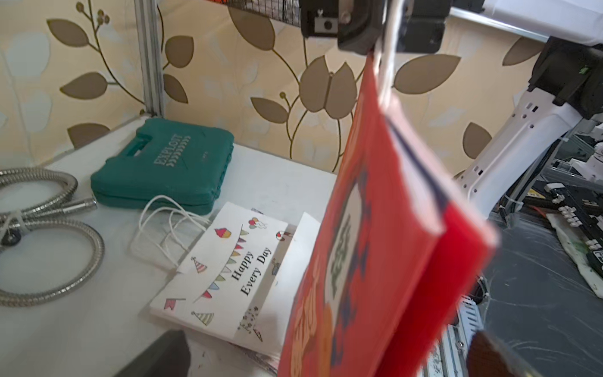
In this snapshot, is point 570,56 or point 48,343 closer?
point 570,56

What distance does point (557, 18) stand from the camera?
269 millimetres

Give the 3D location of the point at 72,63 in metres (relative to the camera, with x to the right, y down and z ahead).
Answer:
(-0.447, -0.233, 0.612)

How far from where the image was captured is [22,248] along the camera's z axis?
44.3 centimetres

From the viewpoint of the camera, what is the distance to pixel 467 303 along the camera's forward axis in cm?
48.9

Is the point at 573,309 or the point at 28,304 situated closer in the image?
the point at 28,304

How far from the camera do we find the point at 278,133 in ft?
2.70

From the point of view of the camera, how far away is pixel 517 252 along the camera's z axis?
622 millimetres

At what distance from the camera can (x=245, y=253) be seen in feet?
1.55

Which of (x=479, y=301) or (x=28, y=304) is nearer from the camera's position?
(x=28, y=304)

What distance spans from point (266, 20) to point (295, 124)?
24.4 centimetres

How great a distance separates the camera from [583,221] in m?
0.67

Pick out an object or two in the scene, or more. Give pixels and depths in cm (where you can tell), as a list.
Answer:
- bag (363, 259)
- green case (167, 166): 55.6 cm
- metal hose (18, 233): 45.0 cm

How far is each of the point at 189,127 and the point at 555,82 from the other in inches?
26.48

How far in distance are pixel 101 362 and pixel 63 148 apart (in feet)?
1.54

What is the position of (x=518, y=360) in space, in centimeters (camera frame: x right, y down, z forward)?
(5.9, 4.4, 7.4)

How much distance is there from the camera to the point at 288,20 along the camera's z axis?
537 millimetres

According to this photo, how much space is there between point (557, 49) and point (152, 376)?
0.48 metres
